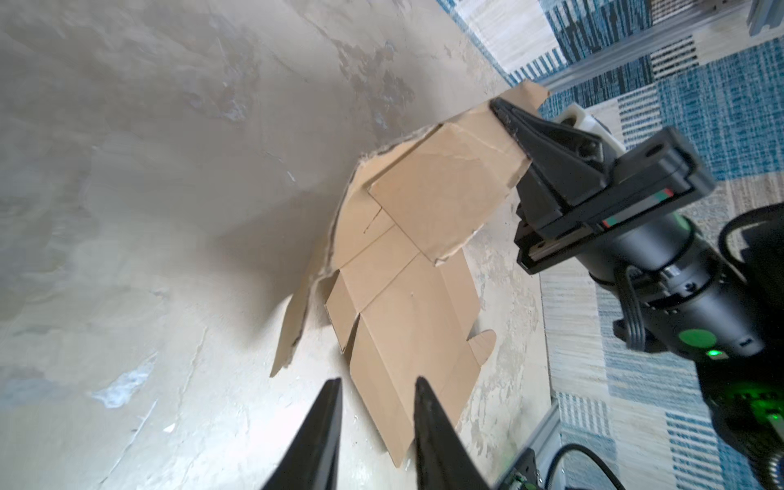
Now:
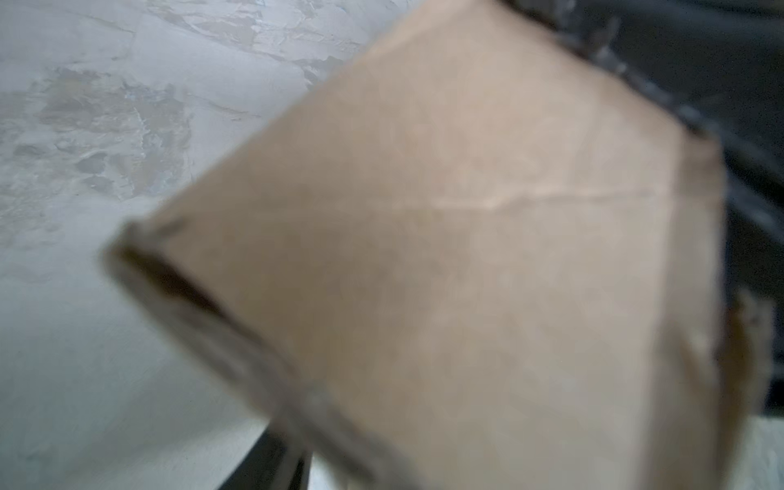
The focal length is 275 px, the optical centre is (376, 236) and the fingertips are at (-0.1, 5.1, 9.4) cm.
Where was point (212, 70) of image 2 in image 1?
[275, 24]
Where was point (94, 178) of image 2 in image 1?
[189, 92]
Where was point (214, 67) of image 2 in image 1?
[276, 22]
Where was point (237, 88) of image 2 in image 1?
[292, 48]
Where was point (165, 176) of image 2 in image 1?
[240, 107]
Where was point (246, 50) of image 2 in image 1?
[300, 15]
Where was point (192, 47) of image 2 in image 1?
out of view
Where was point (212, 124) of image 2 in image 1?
[275, 76]
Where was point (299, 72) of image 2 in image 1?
[335, 51]
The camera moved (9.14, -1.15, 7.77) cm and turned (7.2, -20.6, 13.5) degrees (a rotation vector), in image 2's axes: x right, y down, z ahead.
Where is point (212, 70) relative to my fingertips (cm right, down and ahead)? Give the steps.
Match in image 1: (275, 24)
Lens distortion: small
Without the rotation = (275, 24) rotated by (-7.2, 20.6, -13.5) degrees = (346, 102)
Parallax in x = 346 - 212 = 134 px
Pixels from centre = 346 - 376 = -30 px
Depth = (focal length * move right - pixels from centre * move ahead) / parallax = (275 * 9.14 - (-30) * 7.77) / 134 = (2513.5 - (-233.1)) / 134 = 2746.6 / 134 = 20.5 cm
Right of the camera: about -12.3 cm
Down from the camera: about -11.7 cm
Offset = (right, down, depth) - fingertips = (-12.3, -11.7, 20.5) - (-0.1, 5.1, 9.4) = (-12.2, -16.8, 11.1) cm
Would the fingertips close on that exact spot? no
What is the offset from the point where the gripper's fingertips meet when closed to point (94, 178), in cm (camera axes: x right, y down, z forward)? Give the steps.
Match in image 1: (189, 92)
Lens distortion: small
Without the rotation = (189, 92) rotated by (-7.2, 20.6, -13.5) degrees = (295, 179)
Parallax in x = 295 - 94 = 201 px
Pixels from centre = 295 - 376 = -81 px
Depth = (focal length * move right - pixels from centre * move ahead) / parallax = (275 * 9.14 - (-81) * 7.77) / 201 = (2513.5 - (-629.37)) / 201 = 3142.87 / 201 = 15.6 cm
Right of the camera: about -16.1 cm
Down from the camera: about -3.1 cm
Offset = (right, down, depth) - fingertips = (-16.1, -3.1, 15.6) - (-0.1, 5.1, 9.4) = (-16.0, -8.2, 6.2) cm
Would the fingertips close on that exact spot? no
